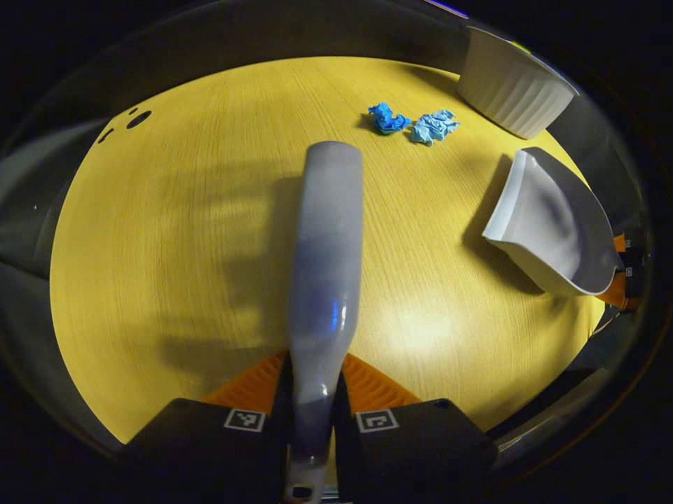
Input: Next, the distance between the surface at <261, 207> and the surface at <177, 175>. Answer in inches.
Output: ~4.4 in
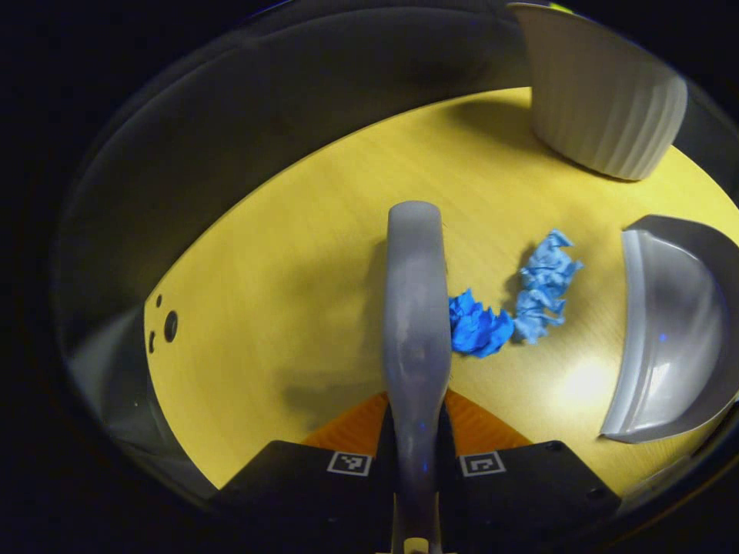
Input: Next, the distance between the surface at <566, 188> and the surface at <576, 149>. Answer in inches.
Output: ~2.3 in
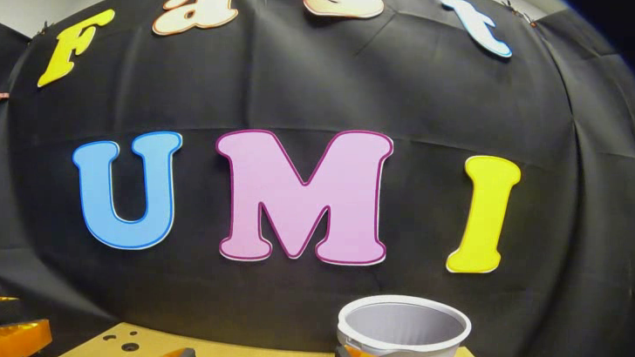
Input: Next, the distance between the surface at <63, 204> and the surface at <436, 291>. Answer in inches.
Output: ~40.3 in
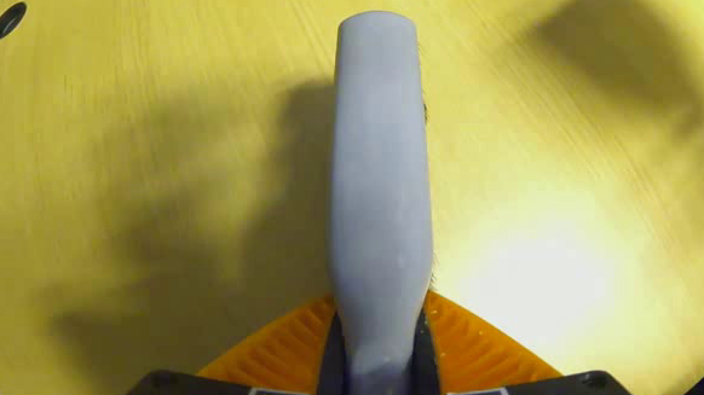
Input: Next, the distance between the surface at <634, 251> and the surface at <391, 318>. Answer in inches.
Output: ~7.3 in
